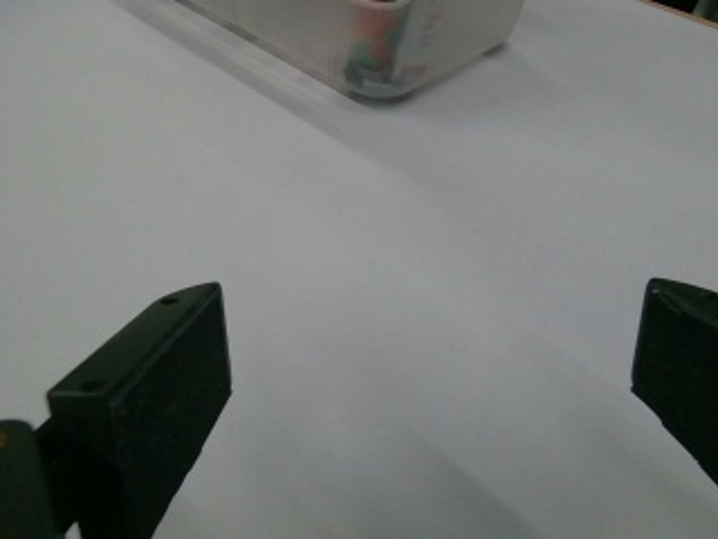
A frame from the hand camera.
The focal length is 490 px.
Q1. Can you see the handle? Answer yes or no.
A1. No.

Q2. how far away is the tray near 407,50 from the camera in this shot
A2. 220 millimeters.

